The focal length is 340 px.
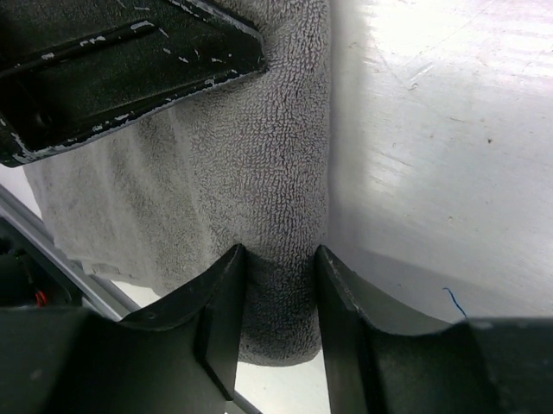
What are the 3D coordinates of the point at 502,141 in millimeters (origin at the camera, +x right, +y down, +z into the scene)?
(72, -24, 111)

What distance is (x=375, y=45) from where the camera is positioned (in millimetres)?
127

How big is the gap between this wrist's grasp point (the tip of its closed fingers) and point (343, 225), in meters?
0.031

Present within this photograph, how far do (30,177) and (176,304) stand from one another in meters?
0.304

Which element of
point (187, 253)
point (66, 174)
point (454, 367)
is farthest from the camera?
point (66, 174)

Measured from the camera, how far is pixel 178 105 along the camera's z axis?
0.498 feet

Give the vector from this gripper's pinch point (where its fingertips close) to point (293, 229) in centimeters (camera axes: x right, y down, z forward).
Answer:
(0.5, -1.1, -1.6)

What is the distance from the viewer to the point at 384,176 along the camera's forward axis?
13.7cm

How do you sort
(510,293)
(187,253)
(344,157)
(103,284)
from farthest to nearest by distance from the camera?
(103,284)
(187,253)
(344,157)
(510,293)

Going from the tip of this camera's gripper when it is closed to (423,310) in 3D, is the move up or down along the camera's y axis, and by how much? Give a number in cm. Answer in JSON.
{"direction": "down", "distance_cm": 2.3}

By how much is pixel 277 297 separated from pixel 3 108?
0.108m

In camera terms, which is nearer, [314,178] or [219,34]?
[219,34]

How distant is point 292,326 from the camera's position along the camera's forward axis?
5.49 inches

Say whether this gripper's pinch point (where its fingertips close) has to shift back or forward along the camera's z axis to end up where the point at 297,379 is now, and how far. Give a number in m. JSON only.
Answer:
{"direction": "forward", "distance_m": 0.045}

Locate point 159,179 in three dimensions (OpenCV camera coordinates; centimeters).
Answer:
(-6.8, -1.8, 18.5)

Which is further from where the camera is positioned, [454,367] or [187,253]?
[187,253]

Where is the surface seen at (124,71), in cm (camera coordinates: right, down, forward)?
(-4.8, -4.2, 10.1)

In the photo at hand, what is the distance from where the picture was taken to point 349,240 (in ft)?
0.501

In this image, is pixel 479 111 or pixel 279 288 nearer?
pixel 479 111

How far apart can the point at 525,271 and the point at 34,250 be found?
0.446 meters

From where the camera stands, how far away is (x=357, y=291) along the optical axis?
0.302ft

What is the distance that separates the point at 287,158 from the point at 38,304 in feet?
1.303

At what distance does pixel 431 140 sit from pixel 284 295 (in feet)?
0.267

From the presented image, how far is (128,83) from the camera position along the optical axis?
103 mm

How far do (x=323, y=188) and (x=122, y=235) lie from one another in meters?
0.156

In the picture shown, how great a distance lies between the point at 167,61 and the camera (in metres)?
0.104

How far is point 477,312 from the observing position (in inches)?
5.05
